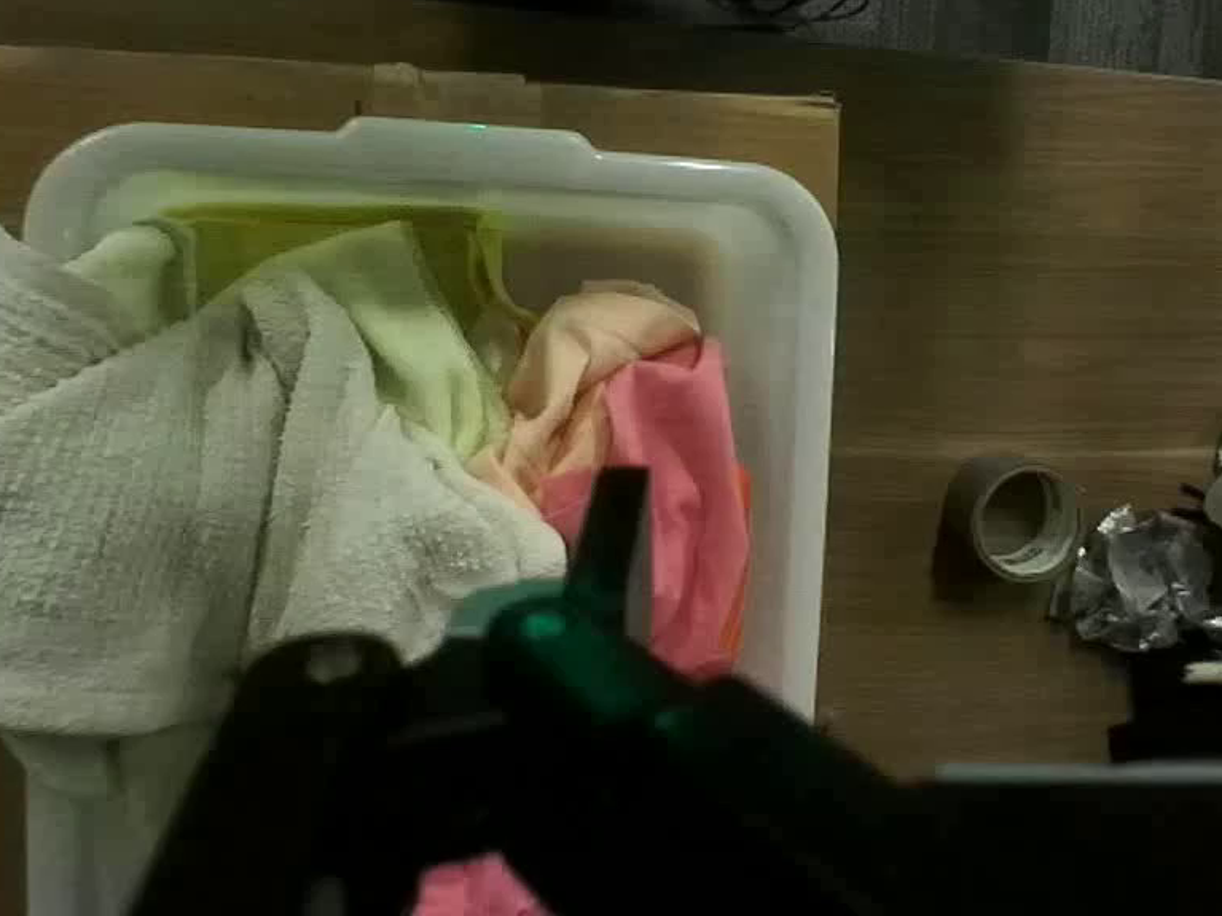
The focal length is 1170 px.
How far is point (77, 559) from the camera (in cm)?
34.9
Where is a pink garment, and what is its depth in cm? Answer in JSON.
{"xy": [612, 324], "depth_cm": 44.3}
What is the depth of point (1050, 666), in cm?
88.6
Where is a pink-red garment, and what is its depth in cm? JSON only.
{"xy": [661, 395], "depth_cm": 43.4}
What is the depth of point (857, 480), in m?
0.833
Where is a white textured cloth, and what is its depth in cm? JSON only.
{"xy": [166, 504], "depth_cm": 36.7}
